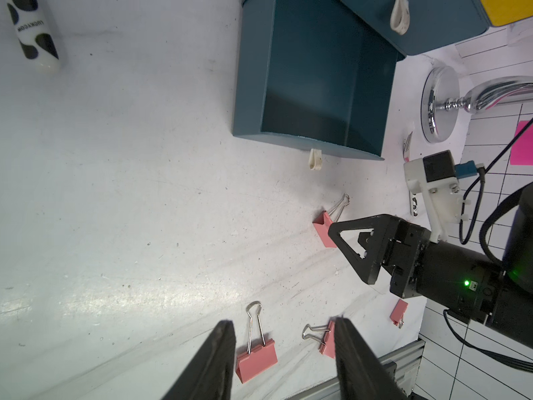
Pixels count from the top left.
fingertip move to the cow-patterned bottle: left: 0.15 m, up: 0.11 m, forward: 0.10 m
gap fingertips the bottom drawer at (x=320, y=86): 0.27 m
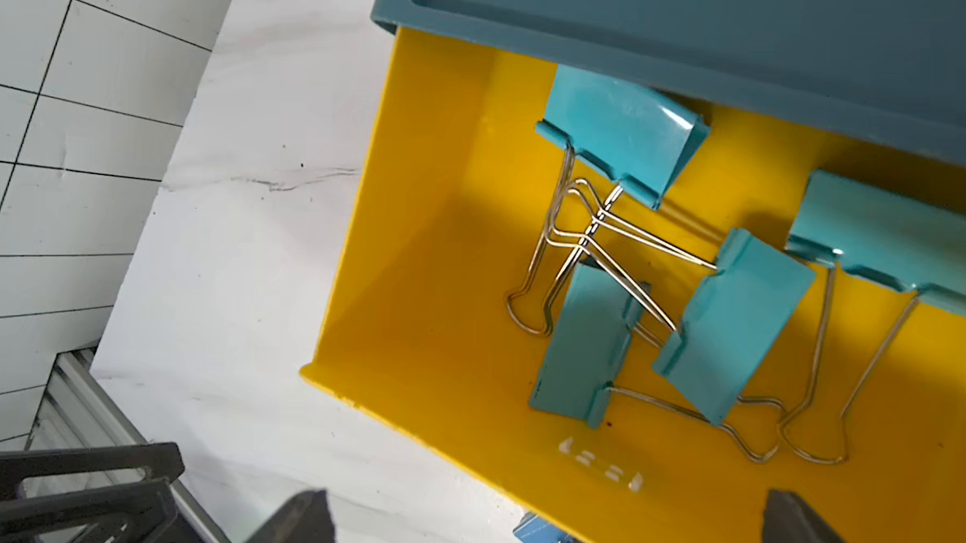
fingertip move to the yellow drawer at (x=427, y=197): left: 0.05 m, up: 0.00 m, forward: 0.12 m
